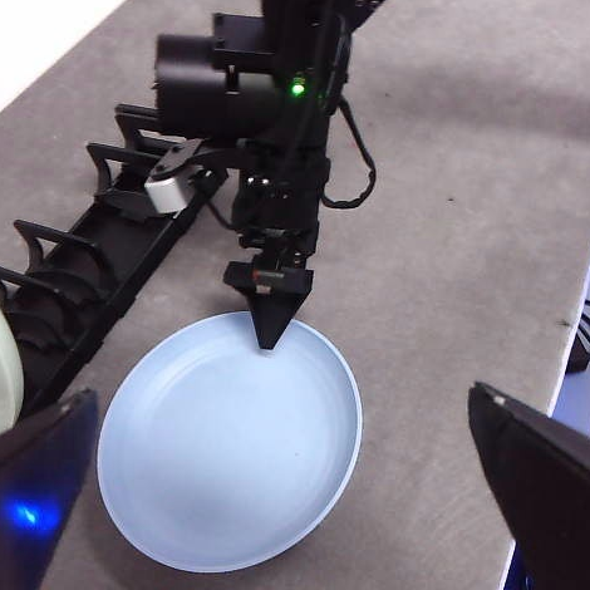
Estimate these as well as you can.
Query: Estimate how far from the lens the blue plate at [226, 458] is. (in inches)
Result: 17.0 in
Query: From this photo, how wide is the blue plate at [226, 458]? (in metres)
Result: 0.199 m
